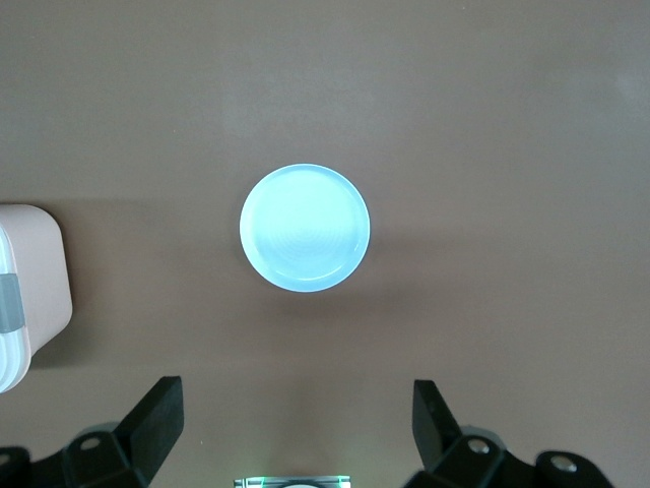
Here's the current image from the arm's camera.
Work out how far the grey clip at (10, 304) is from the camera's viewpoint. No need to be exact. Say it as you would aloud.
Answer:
forty-three centimetres
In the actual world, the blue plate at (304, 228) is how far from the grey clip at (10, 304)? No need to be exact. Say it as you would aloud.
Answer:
thirty-six centimetres
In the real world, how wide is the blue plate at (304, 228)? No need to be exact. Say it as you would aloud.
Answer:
nineteen centimetres
